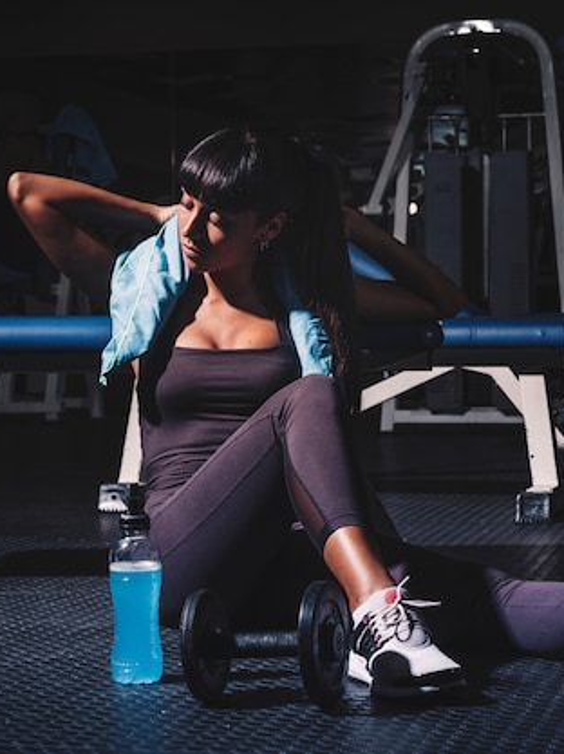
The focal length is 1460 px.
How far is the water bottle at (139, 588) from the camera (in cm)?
183.0
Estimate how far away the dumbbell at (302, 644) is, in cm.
166.0
